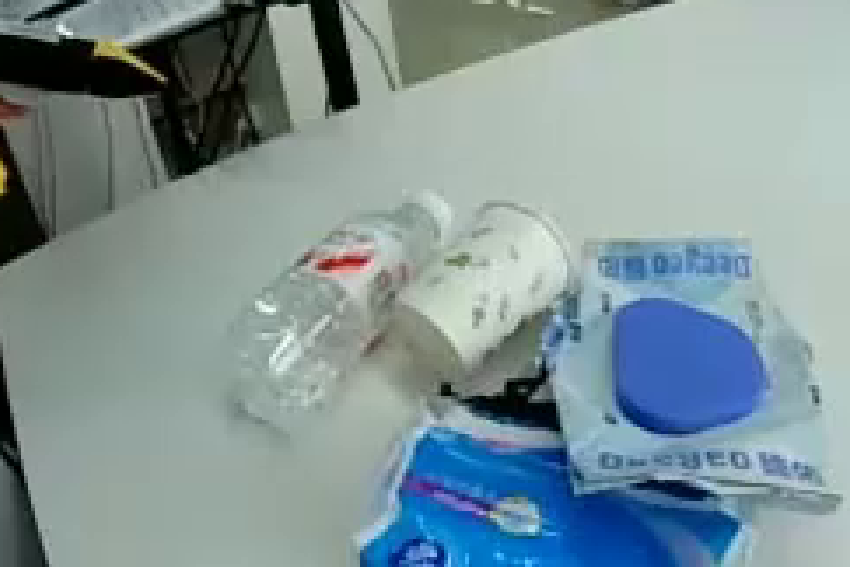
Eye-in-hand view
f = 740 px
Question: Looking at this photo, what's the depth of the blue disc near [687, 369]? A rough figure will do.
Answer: around 33 centimetres

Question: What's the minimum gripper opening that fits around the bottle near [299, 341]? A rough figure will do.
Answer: around 6 centimetres

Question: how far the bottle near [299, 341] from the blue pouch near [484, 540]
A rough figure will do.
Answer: around 15 centimetres

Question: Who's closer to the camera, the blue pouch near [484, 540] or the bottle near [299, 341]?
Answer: the blue pouch

